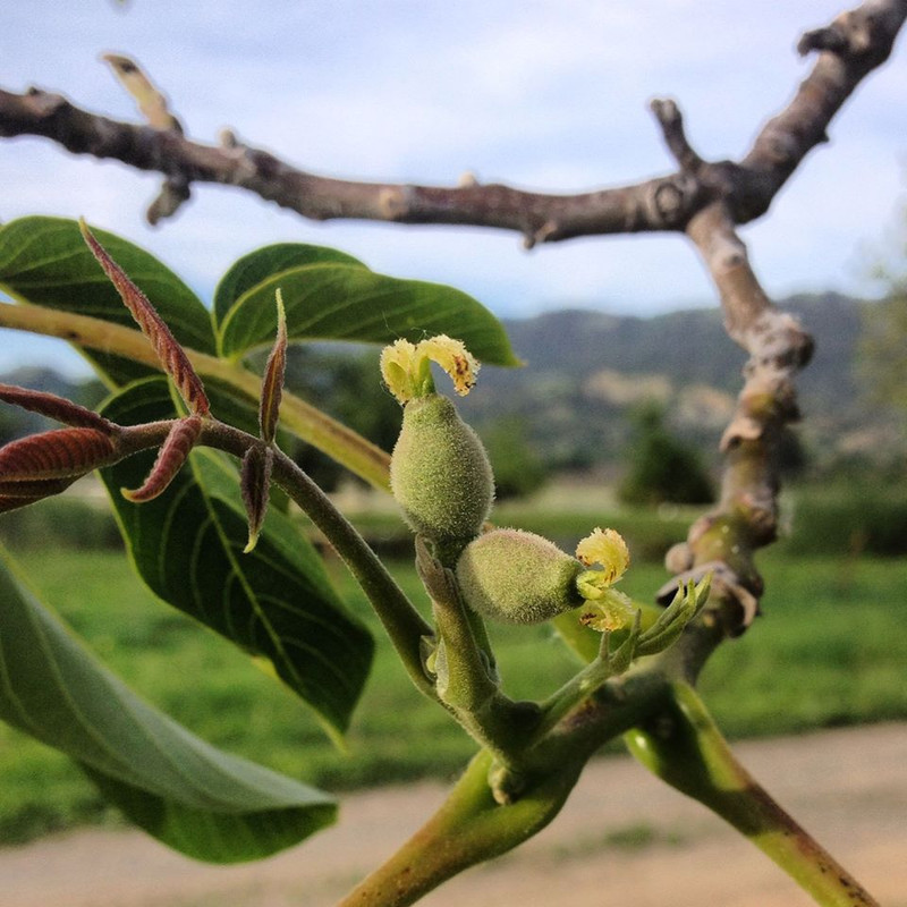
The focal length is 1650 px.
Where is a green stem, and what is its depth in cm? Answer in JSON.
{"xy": [346, 547], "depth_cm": 14.0}
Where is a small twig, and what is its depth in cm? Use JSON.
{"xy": [747, 424], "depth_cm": 21.5}
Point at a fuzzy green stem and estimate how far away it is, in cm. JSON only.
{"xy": [473, 669], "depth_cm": 14.1}
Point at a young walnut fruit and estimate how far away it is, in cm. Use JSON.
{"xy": [438, 446], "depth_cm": 14.1}
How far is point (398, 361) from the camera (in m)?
0.142
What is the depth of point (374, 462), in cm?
19.5
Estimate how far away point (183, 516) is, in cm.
22.2
